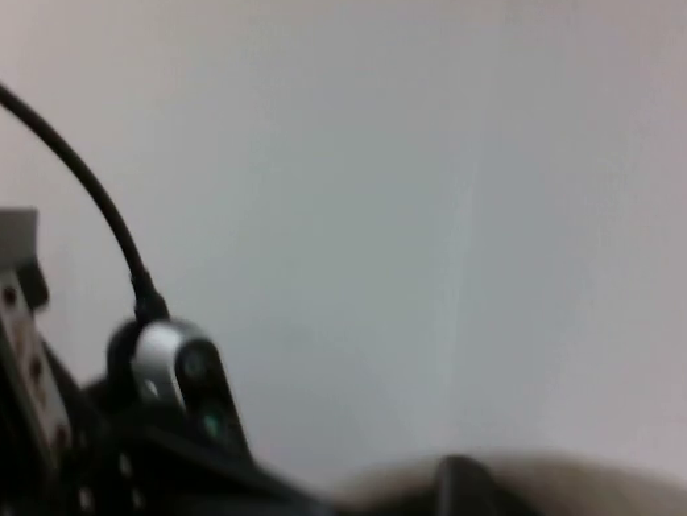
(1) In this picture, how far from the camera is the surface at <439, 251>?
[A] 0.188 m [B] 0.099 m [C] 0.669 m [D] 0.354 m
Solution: C
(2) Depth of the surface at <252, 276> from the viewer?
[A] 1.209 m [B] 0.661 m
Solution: B
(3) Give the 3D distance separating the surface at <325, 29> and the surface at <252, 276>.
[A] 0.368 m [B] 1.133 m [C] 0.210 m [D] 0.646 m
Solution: C
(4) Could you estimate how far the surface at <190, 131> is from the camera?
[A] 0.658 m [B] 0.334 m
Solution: A
